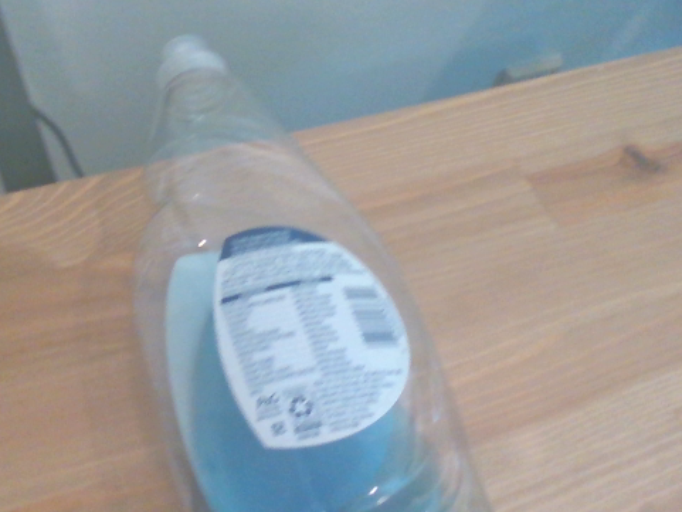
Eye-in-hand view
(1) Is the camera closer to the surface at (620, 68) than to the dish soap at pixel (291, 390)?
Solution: no
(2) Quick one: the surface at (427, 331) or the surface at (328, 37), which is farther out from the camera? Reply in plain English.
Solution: Seen from the camera, of the surface at (328, 37) and the surface at (427, 331) the further one is the surface at (328, 37).
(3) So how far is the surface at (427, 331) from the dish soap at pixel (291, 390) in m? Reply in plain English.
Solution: The vector from the surface at (427, 331) to the dish soap at pixel (291, 390) has a length of 0.100 metres.
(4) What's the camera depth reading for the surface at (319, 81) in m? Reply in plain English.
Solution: The z-distance from the camera to the surface at (319, 81) is 0.858 metres.
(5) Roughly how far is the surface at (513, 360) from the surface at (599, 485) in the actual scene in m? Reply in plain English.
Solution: Measured point to point, the surface at (513, 360) and the surface at (599, 485) are 0.057 metres apart.
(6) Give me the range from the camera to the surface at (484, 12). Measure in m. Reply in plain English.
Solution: From the lens, the surface at (484, 12) is about 0.869 metres away.
